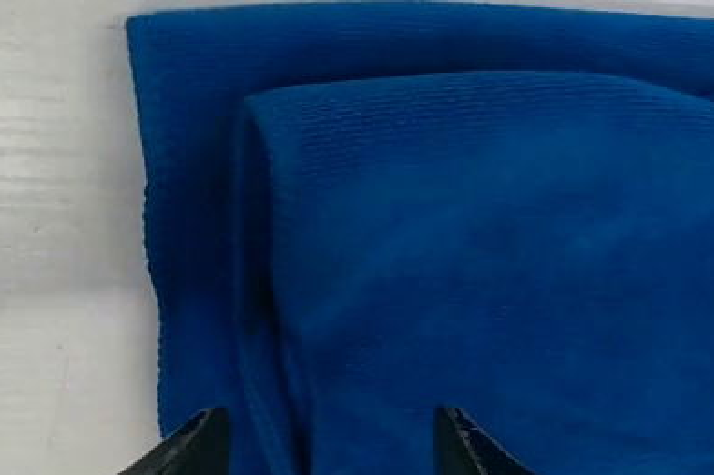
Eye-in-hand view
Looking at the gripper, is the blue cloth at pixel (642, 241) off to its left or its right? Tell me briefly. Confirmed: right.
How far ahead of the fingertips is the blue cloth, measured along the gripper's pointing direction? No need to be exact. Tell me briefly. 7 centimeters more.
